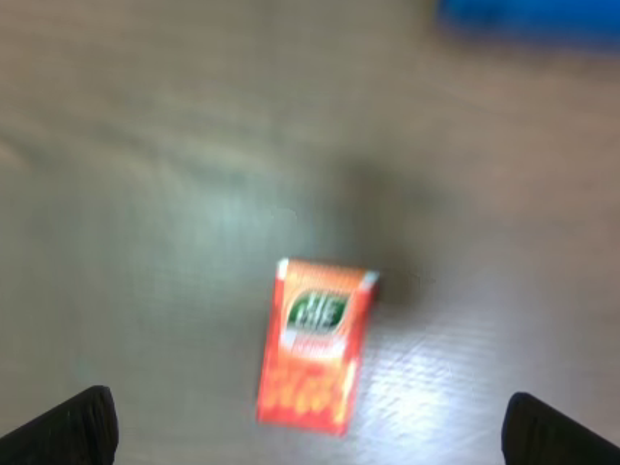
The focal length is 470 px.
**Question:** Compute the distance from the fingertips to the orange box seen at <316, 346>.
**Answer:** 8.8 cm

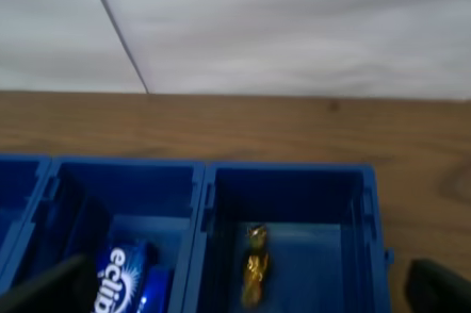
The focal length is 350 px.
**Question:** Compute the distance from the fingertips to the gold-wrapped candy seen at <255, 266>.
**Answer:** 14.8 cm

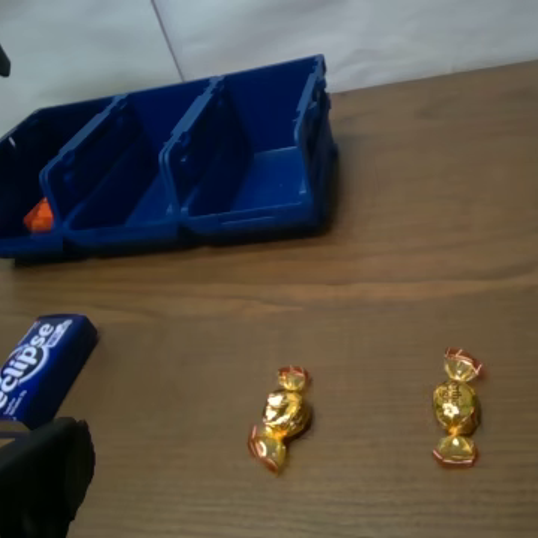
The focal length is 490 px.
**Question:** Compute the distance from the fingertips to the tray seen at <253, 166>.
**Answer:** 39.3 cm

